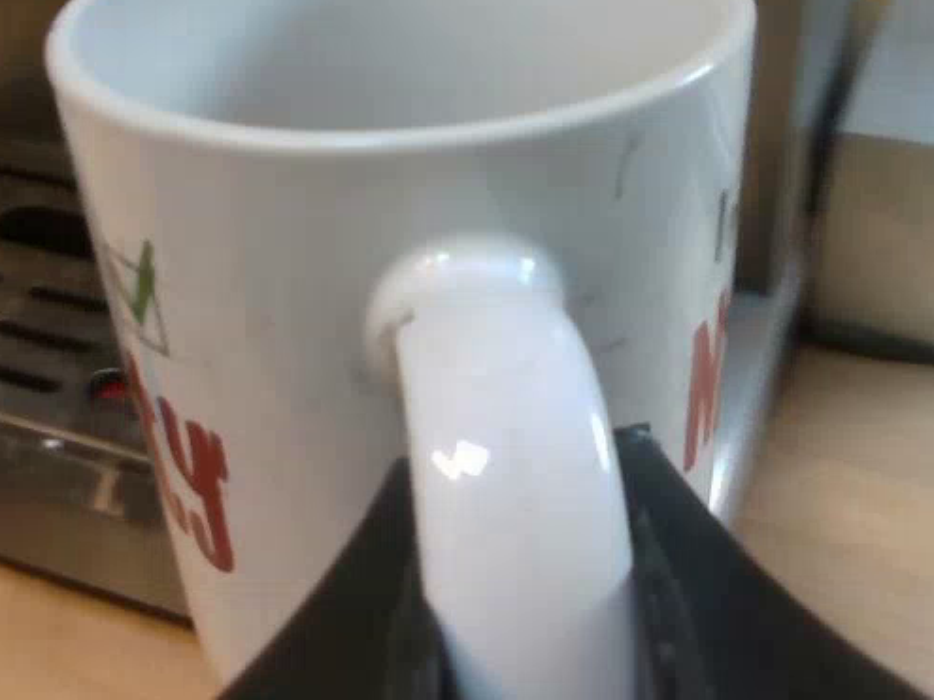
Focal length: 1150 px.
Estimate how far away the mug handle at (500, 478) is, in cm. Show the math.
Physical size ≈ 1.6 cm
Endpoints: (412, 498), (615, 452)
Size in the image = √((615 - 412)² + (498 - 452)²) = 208 px
Depth = focal length × physical size / size in the image = 1150 × 1.6 / 208 = 8.8 cm
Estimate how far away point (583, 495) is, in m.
0.09
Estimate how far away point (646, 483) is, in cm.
9.4
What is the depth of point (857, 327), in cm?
37.7
